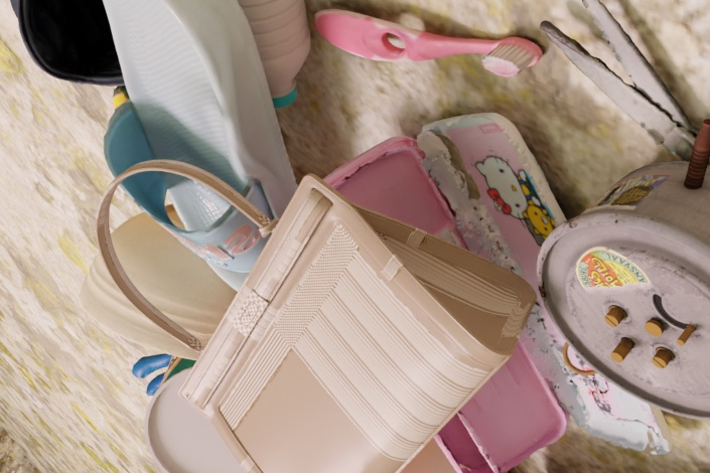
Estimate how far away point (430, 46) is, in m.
0.407
